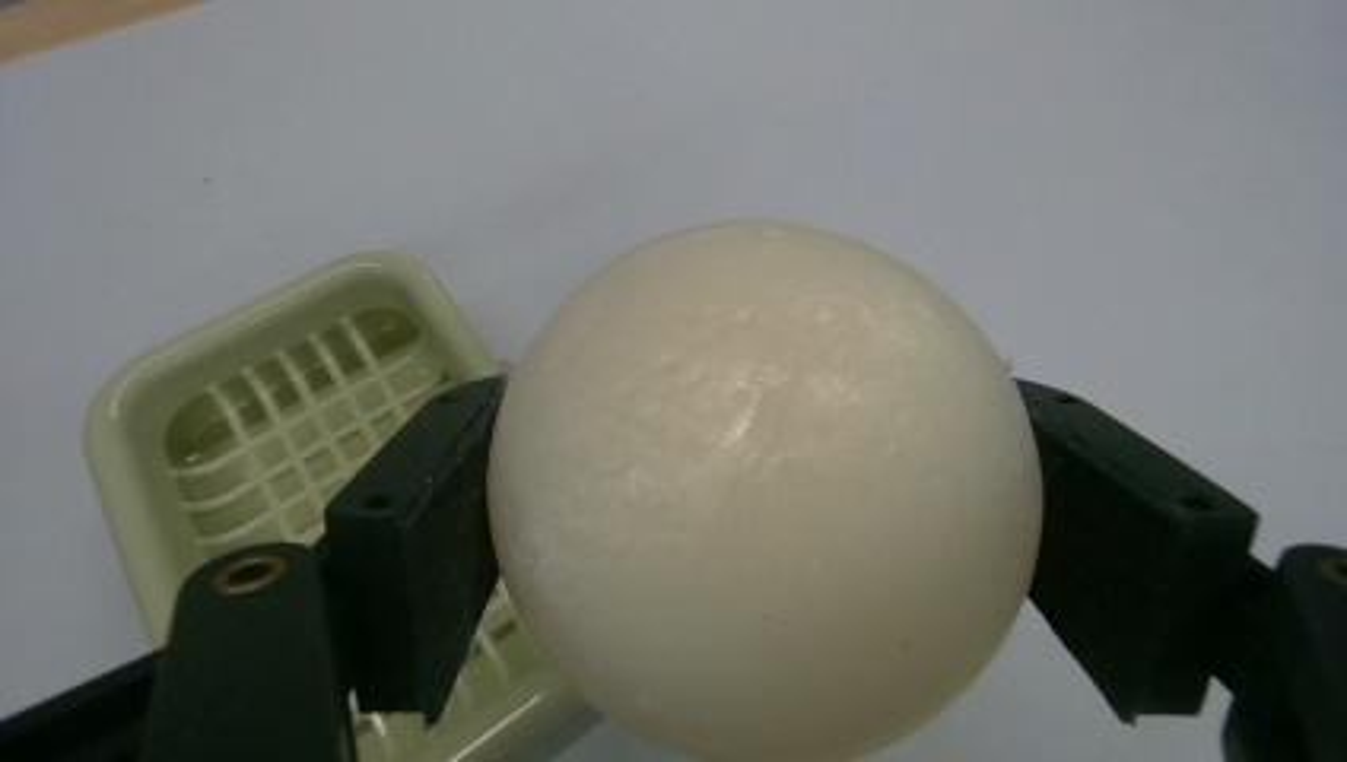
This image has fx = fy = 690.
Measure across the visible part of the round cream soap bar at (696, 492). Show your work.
Real span ≈ 6.0 cm
Opposite edges: (490, 492), (1040, 492)
Span in pixels = 1040 − 490 = 550 px
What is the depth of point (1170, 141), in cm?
24.9
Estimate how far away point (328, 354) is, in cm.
17.9
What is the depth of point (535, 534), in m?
0.07
